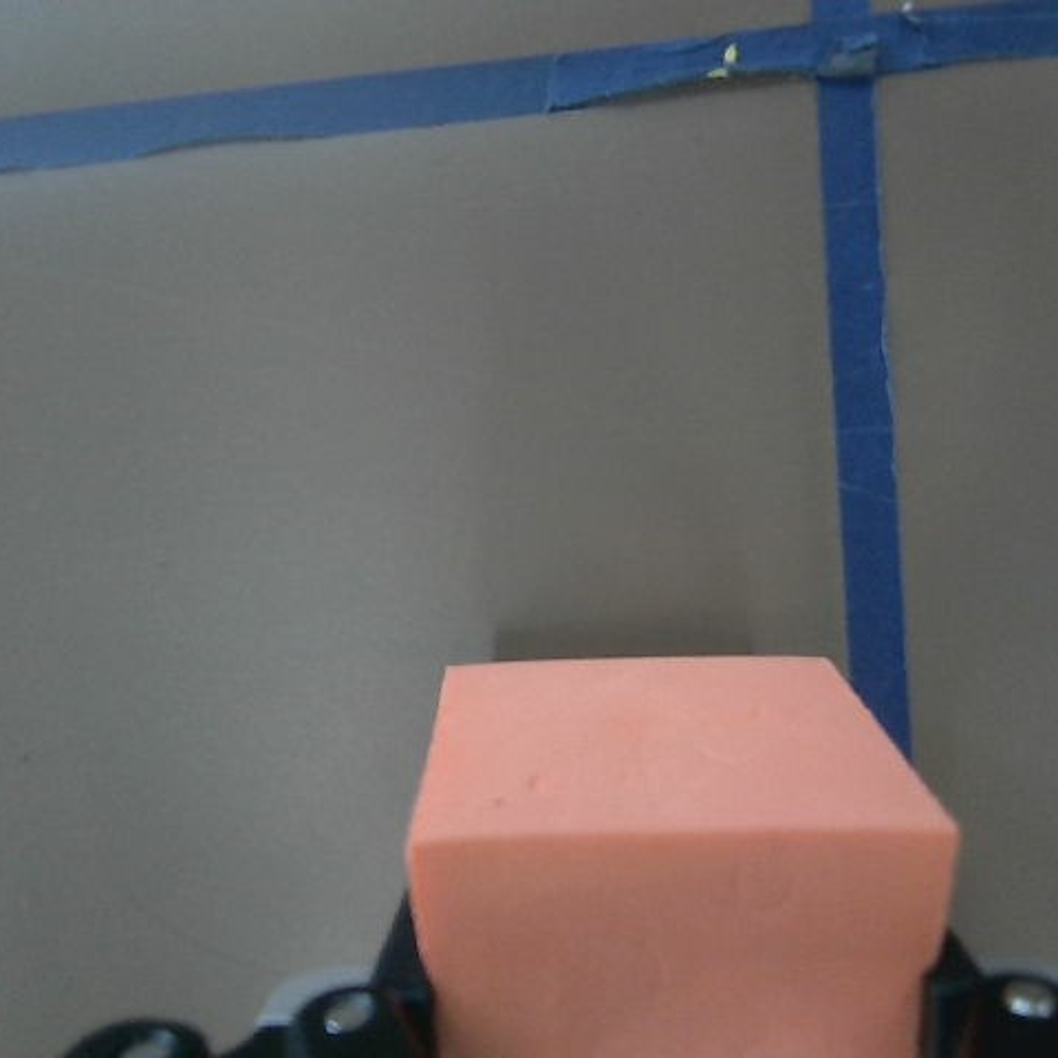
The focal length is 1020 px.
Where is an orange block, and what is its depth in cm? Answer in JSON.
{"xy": [682, 858], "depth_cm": 11.3}
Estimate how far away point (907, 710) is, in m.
0.18
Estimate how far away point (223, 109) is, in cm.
18.0
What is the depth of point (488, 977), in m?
0.12
